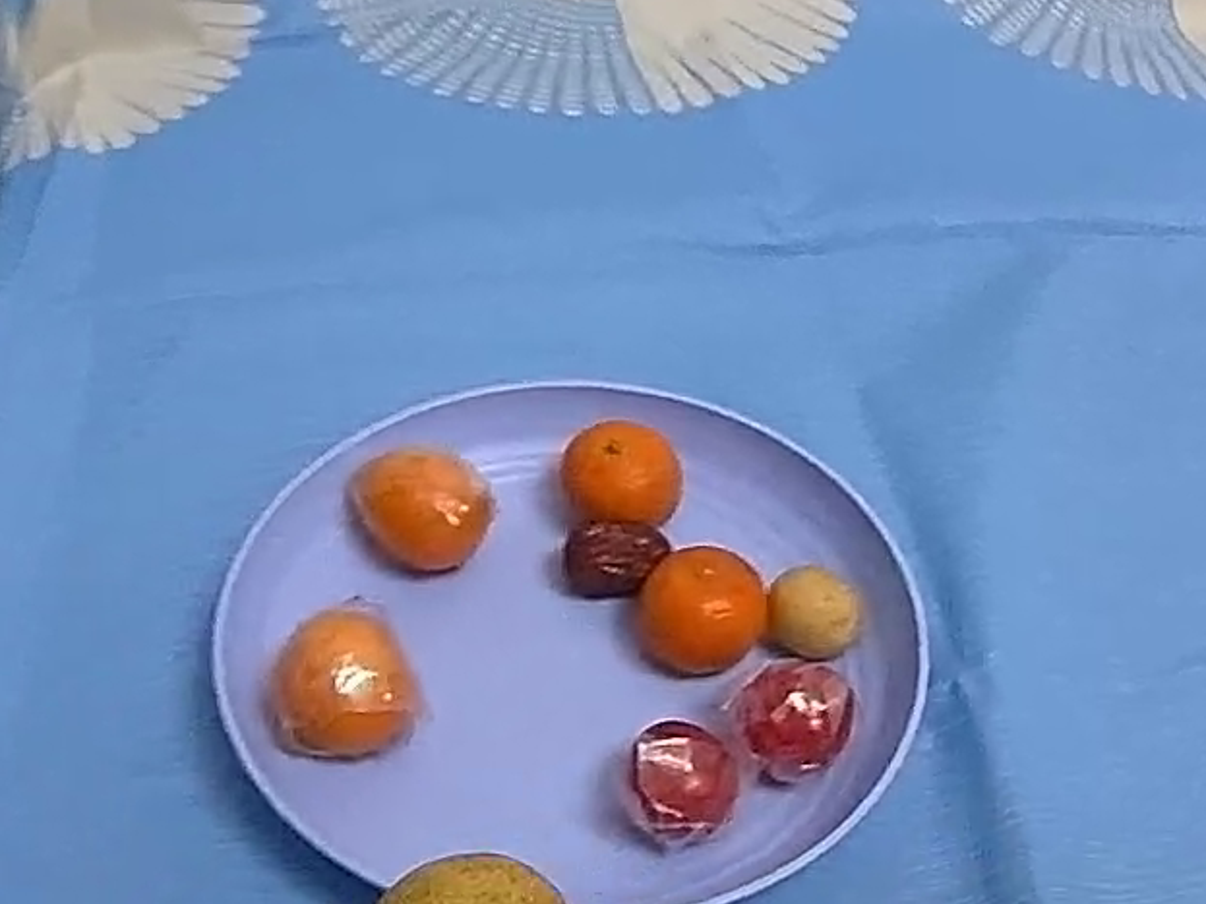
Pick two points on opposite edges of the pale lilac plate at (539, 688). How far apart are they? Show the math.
True size ≈ 19.9 cm
Edge pixels: (224, 589), (920, 709)
Size in pixels = √((920 - 224)² + (709 - 589)²) = 706 px
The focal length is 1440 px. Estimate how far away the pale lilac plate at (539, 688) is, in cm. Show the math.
Distance from the camera = focal length · true size / size in pixels = 1440 · 19.9 / 706 = 40.6 cm
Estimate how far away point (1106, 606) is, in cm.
41.7
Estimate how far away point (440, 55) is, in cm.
65.0
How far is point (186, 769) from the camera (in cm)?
39.5
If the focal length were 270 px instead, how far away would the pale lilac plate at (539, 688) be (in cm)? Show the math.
Distance from the camera = focal length · true size / size in pixels = 270 · 19.9 / 706 = 7.6 cm
